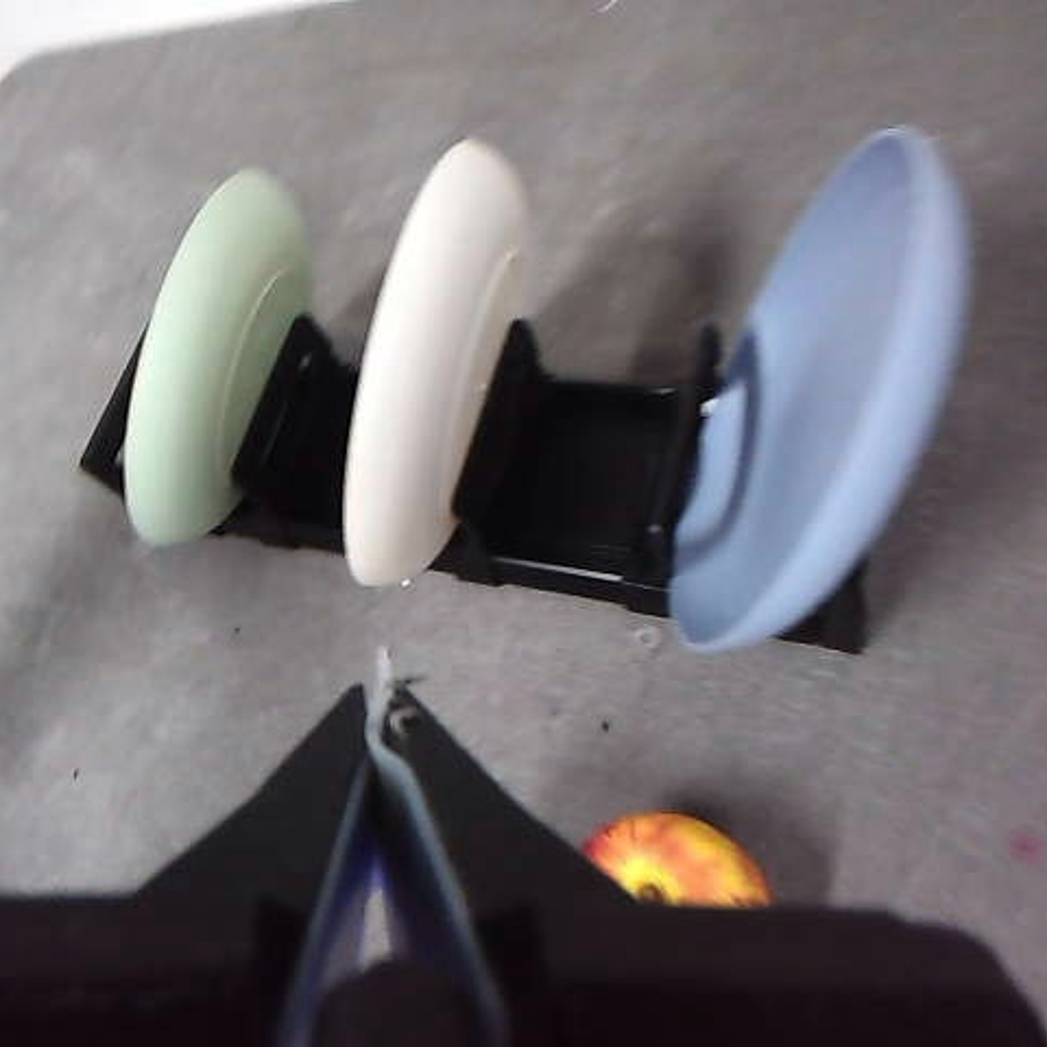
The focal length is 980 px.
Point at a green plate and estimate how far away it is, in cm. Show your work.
Location: (236, 289)
Endpoints: (148, 539), (275, 181)
Size in pixels = √((275 - 148)² + (539 - 181)²) = 380 px
Real size ≈ 17.9 cm
Distance from the camera = focal length × real size / size in pixels = 980 × 17.9 / 380 = 46.2 cm
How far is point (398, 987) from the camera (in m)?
0.065
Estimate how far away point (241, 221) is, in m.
0.439
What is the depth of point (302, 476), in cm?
56.1
